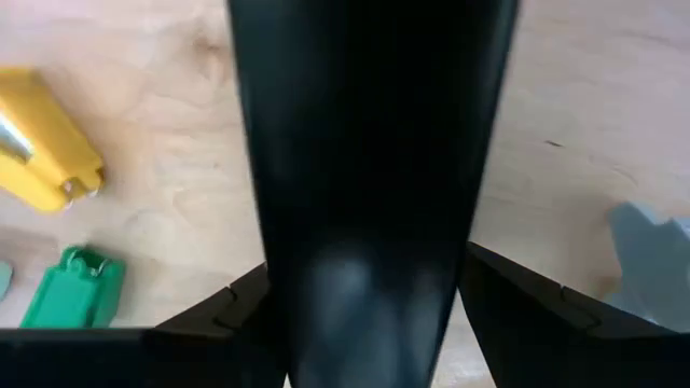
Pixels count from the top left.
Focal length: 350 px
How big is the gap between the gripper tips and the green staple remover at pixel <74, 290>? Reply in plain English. Measured from the fingertips, the green staple remover at pixel <74, 290> is 9.6 cm away.
